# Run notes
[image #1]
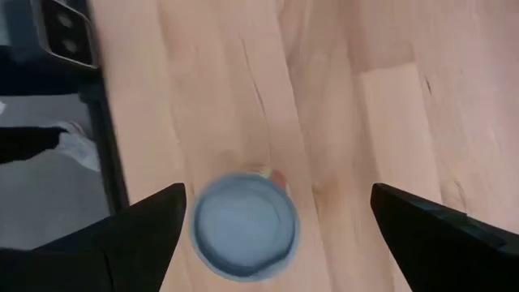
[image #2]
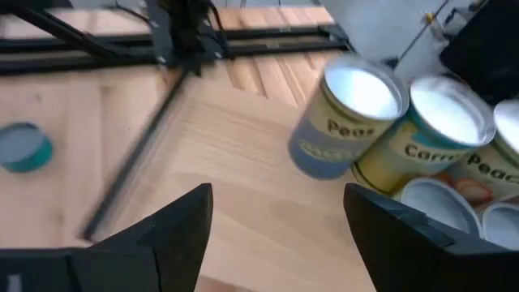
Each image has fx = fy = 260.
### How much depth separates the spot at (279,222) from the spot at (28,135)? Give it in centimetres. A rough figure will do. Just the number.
12

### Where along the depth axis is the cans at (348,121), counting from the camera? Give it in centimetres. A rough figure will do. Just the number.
19

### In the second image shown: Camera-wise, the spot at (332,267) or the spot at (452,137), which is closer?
spot at (452,137)

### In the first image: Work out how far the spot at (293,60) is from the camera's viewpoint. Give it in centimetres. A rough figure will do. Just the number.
20

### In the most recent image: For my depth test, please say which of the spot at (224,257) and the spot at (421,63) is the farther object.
spot at (421,63)

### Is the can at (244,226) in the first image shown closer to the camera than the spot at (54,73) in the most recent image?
yes

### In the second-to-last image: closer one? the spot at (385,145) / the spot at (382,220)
spot at (382,220)

